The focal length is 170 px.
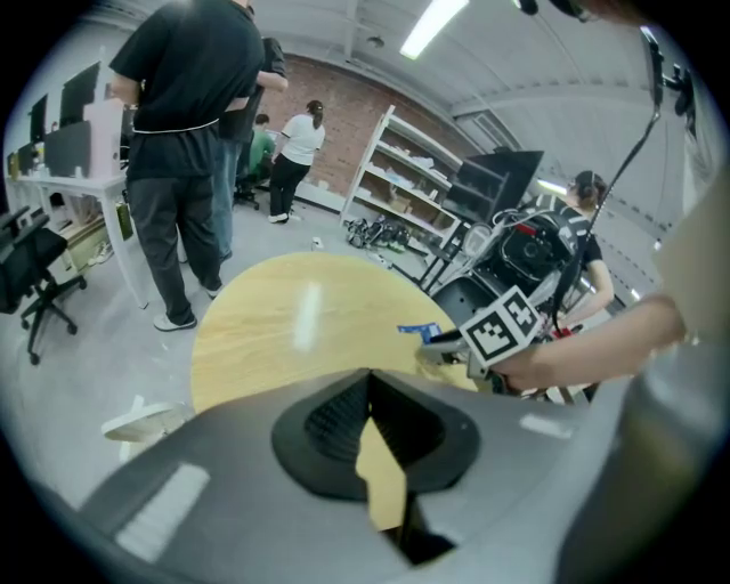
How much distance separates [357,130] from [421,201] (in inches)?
67.37

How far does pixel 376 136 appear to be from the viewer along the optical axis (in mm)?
1994

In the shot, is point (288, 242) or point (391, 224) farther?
point (391, 224)

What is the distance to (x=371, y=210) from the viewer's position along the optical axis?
10.222ft

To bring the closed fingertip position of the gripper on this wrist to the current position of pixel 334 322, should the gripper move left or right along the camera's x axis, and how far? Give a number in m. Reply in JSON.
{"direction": "left", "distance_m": 0.070}

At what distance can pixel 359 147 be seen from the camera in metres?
2.545

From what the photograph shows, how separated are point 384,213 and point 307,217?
57.43 inches

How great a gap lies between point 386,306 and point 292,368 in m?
0.264

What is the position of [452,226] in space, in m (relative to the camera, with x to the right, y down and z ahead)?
(1.695, -1.147, 3.138)

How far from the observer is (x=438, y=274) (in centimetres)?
182.7

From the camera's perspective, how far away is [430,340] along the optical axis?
13.21 inches

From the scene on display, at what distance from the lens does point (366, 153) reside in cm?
231.1

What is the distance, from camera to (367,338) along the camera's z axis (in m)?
0.324

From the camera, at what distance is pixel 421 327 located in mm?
404

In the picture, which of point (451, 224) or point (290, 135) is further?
point (451, 224)

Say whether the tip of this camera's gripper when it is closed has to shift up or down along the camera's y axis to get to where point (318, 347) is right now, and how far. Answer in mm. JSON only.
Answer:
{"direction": "down", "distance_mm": 51}

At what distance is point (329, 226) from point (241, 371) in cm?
259.8

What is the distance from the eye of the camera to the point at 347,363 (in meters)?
0.266

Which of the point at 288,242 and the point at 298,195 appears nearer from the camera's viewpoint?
the point at 288,242

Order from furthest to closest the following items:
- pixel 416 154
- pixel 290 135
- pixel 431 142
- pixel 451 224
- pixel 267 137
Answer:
1. pixel 451 224
2. pixel 416 154
3. pixel 431 142
4. pixel 267 137
5. pixel 290 135

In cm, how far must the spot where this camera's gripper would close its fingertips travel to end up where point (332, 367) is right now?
17.1

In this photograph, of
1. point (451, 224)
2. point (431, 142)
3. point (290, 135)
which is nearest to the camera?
point (290, 135)

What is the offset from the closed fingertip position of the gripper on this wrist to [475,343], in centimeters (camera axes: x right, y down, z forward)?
(13.1, 2.4, 8.4)

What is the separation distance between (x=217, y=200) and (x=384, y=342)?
49.41 inches

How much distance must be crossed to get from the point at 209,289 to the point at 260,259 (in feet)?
1.890

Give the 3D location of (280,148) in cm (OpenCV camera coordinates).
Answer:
(-102.0, -158.4, 158.1)

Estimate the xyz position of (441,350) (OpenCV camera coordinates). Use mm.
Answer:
(127, 114, 268)
